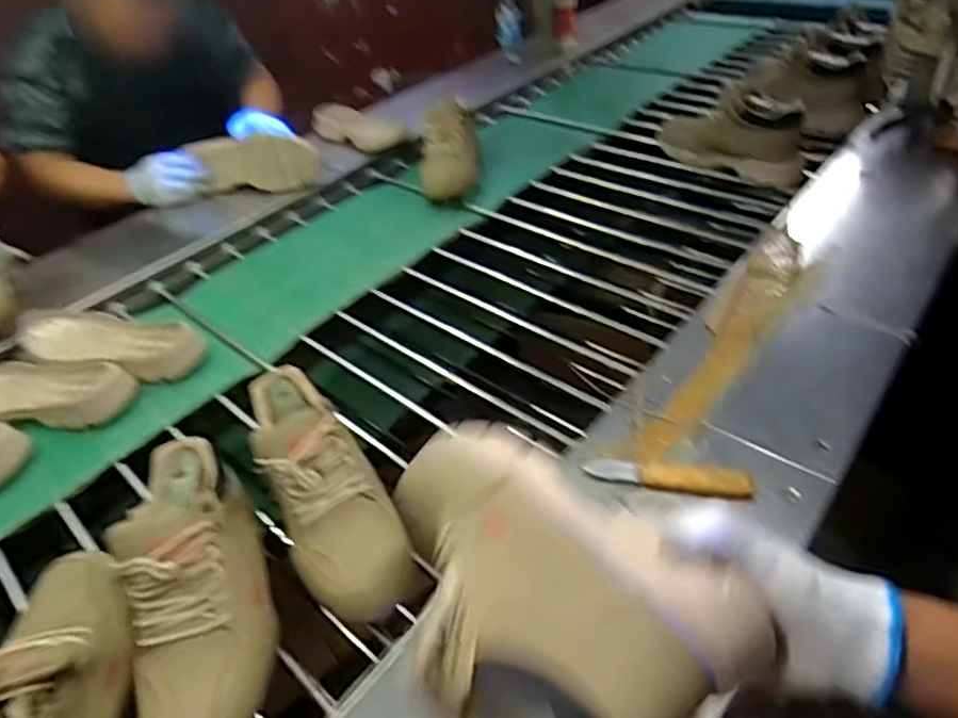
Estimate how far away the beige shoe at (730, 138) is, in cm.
119.2
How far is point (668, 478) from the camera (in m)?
0.631
